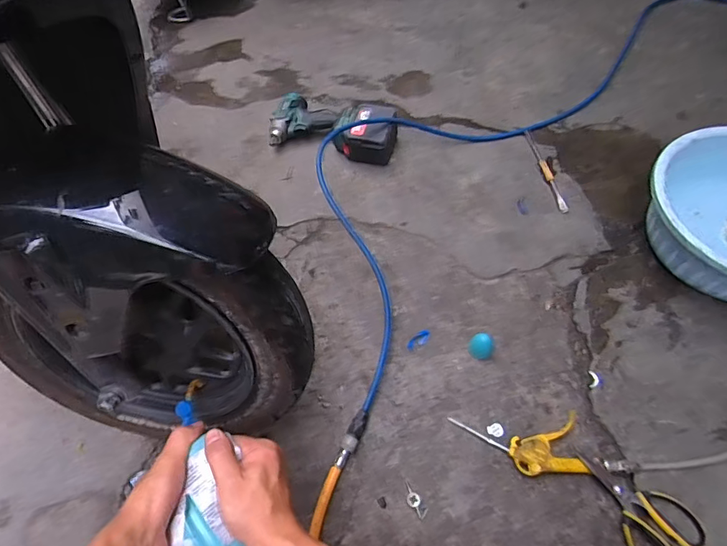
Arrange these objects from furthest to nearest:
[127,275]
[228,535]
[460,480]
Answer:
[460,480], [228,535], [127,275]

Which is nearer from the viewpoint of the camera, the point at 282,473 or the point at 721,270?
the point at 282,473

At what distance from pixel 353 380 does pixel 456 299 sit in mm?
245

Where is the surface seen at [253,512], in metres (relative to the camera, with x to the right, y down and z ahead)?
(-0.104, 0.227, 0.424)

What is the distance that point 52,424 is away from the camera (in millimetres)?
720

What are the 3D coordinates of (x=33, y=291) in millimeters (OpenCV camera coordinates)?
(-281, 16, 382)

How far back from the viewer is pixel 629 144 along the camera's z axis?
106.1 cm

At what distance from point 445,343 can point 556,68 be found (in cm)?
88.9

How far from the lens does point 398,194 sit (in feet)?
3.26

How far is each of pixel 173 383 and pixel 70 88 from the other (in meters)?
0.38

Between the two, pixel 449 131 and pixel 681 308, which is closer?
pixel 681 308

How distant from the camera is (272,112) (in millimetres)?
1117

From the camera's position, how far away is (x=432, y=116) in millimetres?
1149

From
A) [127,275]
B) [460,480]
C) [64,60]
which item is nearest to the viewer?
[127,275]

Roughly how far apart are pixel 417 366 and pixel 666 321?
0.44 m

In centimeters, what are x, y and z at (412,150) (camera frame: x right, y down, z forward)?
(11.9, -29.4, 107.4)

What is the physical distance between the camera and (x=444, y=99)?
1.23m

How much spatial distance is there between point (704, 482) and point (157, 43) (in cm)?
166.3

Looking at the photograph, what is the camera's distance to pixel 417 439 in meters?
0.70

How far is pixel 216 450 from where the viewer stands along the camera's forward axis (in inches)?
17.56

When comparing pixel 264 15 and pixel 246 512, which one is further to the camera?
pixel 264 15

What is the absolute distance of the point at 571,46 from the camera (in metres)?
1.28

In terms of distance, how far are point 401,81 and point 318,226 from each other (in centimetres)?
54.7
